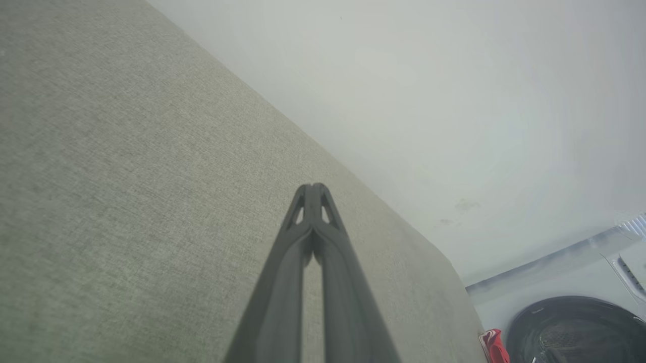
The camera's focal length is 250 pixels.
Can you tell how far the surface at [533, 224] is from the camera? ~88.5 cm
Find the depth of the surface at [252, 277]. ~19.1 cm
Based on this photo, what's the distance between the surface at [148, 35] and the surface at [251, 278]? ~30.0 cm
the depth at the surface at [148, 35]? ~28.1 cm
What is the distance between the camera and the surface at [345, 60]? ~56.8 cm
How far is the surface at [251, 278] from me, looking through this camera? ~19.0 cm
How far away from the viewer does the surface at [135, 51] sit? ~24.7 cm
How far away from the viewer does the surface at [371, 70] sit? ~58.1 cm
